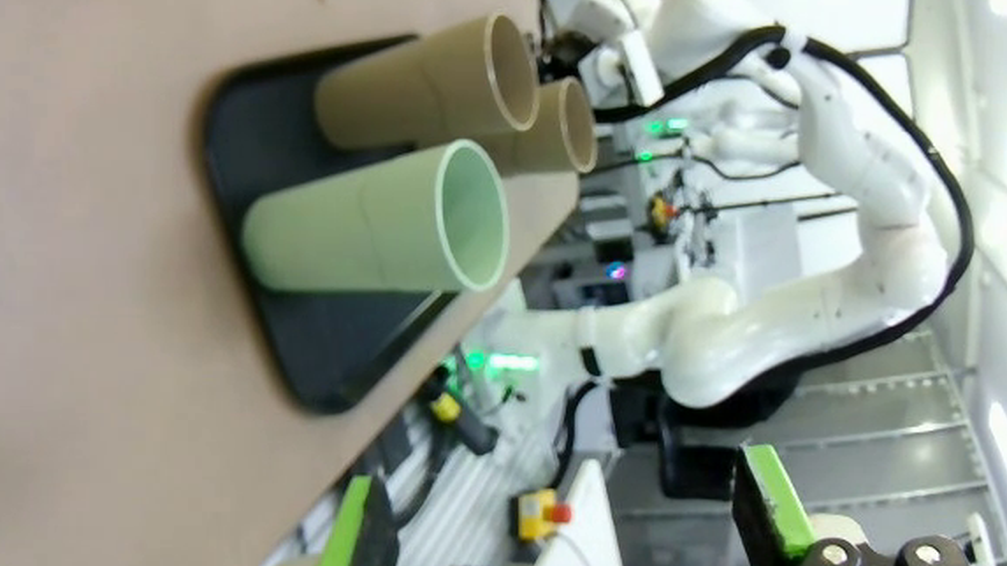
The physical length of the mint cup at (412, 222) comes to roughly 17 centimetres.
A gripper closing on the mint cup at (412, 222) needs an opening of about 7 centimetres.
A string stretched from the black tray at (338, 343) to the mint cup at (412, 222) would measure 19 centimetres.
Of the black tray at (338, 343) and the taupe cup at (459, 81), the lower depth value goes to the taupe cup.
